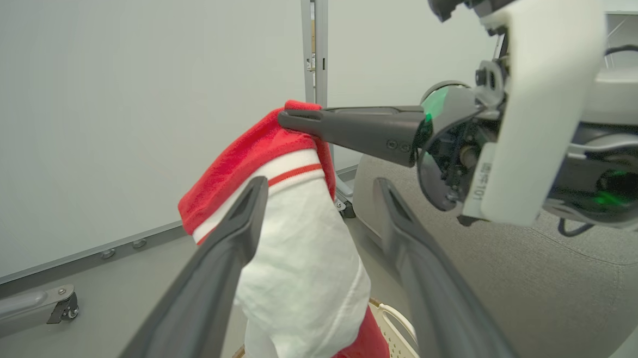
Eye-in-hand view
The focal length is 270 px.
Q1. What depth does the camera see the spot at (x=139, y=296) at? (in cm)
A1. About 66.7 cm.

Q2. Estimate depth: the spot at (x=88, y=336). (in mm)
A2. About 578 mm.

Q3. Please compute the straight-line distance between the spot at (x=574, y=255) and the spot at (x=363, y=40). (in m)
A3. About 0.772 m.

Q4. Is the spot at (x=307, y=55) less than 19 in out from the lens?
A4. No.

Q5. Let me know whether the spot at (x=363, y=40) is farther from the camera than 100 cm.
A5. No.

